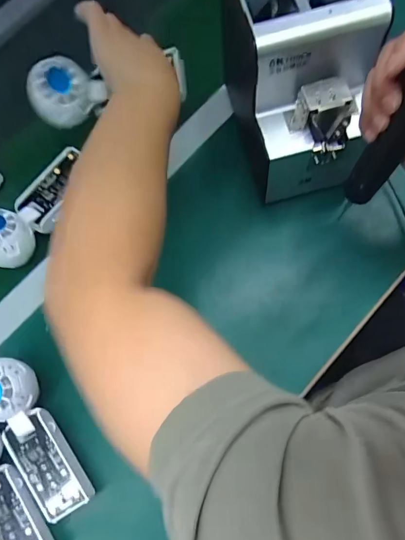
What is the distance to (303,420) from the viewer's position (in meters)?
0.145

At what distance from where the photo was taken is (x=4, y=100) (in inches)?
28.06

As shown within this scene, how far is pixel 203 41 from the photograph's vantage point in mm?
844

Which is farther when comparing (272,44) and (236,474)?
(272,44)

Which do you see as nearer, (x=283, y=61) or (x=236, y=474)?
(x=236, y=474)

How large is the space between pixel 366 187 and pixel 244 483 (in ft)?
1.087

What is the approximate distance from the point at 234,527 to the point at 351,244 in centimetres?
39.2

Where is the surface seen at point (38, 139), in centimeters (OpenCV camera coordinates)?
(-30.9, -22.8, 77.7)

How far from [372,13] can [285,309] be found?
277 mm

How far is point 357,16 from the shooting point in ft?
1.177

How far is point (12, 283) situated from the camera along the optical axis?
507mm

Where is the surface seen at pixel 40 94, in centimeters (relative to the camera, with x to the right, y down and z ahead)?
(-17.6, -18.2, 46.3)

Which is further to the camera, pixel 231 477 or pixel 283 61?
pixel 283 61

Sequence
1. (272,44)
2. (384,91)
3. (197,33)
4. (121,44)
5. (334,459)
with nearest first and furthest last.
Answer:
(334,459), (384,91), (272,44), (121,44), (197,33)

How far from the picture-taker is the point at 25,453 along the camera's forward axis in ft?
1.084

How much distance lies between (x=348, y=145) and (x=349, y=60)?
70 millimetres

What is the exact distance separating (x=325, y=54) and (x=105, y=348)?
13.35 inches

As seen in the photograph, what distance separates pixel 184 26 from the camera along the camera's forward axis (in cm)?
81.8

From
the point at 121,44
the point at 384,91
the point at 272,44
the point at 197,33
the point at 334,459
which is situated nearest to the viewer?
the point at 334,459

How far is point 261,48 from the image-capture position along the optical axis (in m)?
0.358

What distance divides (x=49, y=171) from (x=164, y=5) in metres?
0.470

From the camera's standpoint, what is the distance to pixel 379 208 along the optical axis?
44.0 centimetres

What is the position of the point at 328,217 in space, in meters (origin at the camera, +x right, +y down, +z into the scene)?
(0.159, -0.056, 0.446)
